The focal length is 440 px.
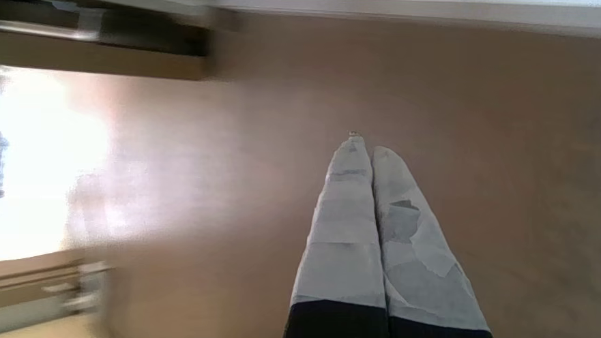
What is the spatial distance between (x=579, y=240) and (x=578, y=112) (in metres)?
0.110

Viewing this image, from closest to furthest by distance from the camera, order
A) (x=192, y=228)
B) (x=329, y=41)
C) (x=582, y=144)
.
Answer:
(x=582, y=144) < (x=329, y=41) < (x=192, y=228)

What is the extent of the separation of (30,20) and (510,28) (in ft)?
2.129

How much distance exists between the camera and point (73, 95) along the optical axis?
140.8cm

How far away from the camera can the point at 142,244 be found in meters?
1.099

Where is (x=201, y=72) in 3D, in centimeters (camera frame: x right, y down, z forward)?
(-17.6, -17.2, 80.3)

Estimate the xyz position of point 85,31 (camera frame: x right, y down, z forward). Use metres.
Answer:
(-0.336, -0.215, 0.712)

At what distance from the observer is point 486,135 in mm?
418

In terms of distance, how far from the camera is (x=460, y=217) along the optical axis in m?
0.445

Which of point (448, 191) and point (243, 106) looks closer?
point (448, 191)

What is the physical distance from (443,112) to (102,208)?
44.49 inches

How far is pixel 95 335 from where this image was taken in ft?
4.533

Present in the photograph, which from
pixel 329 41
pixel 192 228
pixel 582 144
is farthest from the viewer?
pixel 192 228

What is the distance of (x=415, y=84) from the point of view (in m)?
0.473

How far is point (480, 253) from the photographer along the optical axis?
43.1 centimetres

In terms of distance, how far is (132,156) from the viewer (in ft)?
3.587

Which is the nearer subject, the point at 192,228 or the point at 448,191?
the point at 448,191

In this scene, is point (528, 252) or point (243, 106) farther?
point (243, 106)

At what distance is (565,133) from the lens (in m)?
0.363

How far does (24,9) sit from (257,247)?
19.59 inches

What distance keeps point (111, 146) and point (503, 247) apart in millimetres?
1048

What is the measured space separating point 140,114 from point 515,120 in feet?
2.812

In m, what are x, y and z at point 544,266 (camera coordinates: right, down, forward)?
(0.222, 0.089, 0.384)
